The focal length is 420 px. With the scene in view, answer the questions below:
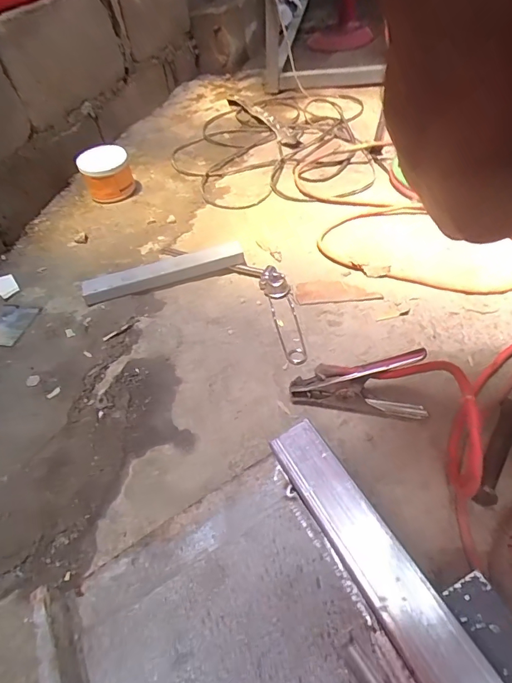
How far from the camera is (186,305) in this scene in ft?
2.255

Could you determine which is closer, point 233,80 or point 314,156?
point 314,156

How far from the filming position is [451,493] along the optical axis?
1.456 feet

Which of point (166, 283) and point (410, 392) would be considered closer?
point (410, 392)

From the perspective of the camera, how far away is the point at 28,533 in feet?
1.476

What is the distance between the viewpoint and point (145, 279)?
688 millimetres

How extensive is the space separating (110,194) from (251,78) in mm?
831

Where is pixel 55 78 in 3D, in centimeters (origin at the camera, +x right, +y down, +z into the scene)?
(-41.6, -54.7, 87.3)

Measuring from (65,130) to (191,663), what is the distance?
3.313 ft

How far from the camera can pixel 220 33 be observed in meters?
1.327

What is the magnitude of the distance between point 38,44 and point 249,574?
3.234 feet

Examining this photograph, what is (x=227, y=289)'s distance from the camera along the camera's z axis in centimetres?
71.1

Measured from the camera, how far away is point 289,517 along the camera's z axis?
397mm

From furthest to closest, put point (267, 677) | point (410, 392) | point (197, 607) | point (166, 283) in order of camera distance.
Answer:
point (166, 283) → point (410, 392) → point (197, 607) → point (267, 677)

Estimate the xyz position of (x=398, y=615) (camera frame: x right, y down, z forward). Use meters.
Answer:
(0.110, 0.211, 0.324)

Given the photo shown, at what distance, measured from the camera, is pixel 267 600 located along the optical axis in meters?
0.360

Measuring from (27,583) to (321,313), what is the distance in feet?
1.624

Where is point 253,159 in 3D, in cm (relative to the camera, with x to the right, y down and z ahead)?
(-0.6, -44.9, 103.3)

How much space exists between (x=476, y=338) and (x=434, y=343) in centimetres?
5.8

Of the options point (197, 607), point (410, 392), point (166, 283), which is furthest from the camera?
point (166, 283)

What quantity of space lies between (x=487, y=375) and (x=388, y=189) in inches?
19.04

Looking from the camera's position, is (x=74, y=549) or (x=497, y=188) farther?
(x=74, y=549)

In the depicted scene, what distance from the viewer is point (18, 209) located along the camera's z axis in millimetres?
844
